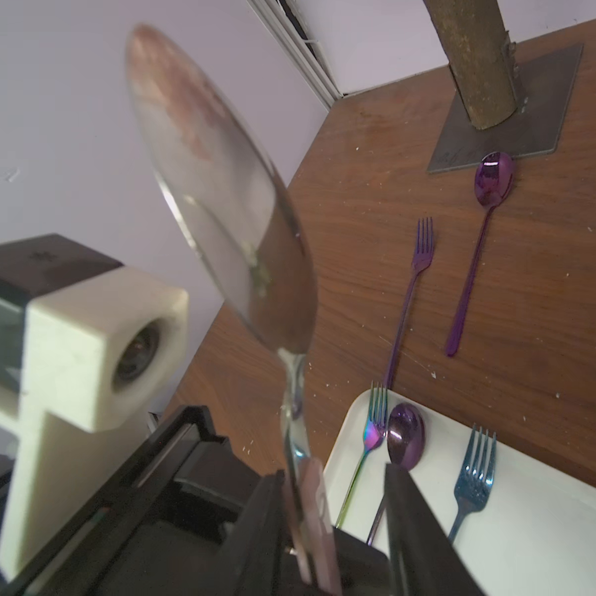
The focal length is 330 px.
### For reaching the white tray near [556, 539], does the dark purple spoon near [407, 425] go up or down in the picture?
Down.

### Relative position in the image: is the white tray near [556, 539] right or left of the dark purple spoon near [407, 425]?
Right.

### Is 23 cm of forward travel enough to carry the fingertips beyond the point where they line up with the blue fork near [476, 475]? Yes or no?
Yes.

